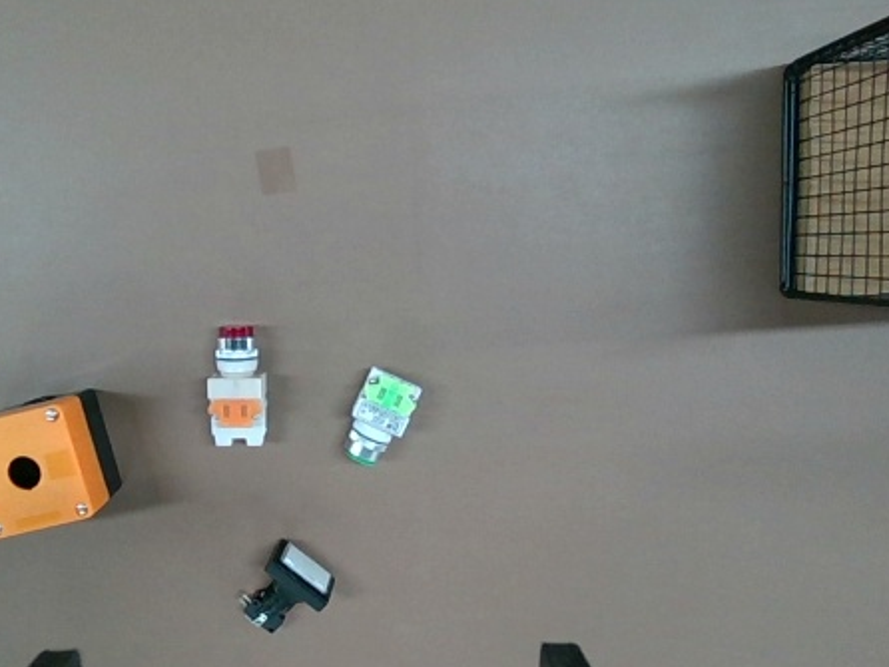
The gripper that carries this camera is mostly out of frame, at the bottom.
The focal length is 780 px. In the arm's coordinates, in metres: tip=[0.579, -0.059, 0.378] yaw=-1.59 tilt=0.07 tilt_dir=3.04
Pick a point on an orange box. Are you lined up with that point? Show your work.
Orange box: at (36, 458)
Going straight down, the gripper lands at: (353, 372)
Gap right in the picture ≈ -0.202 m
Gap up in the picture ≈ -0.041 m
Picture right, in the arm's axes = (cos(yaw), sin(yaw)) = (cos(-1.59), sin(-1.59)) = (-0.019, -1.000)
Picture up, in the arm's axes = (-sin(yaw), cos(yaw)) = (1.000, -0.019)
Move = gap right * picture right + gap up * picture up = -0.202 * (-0.019, -1.000) + (-0.041) * (1.000, -0.019) = (-0.037, 0.203) m
New position = tip + move = (0.579, -0.059) + (-0.037, 0.203) = (0.542, 0.144) m
Distance to move = sqrt((-0.037)^2 + 0.203^2) = 0.206 m
Lined up (within 0.02 m)? 0.206 >= 0.02, so no
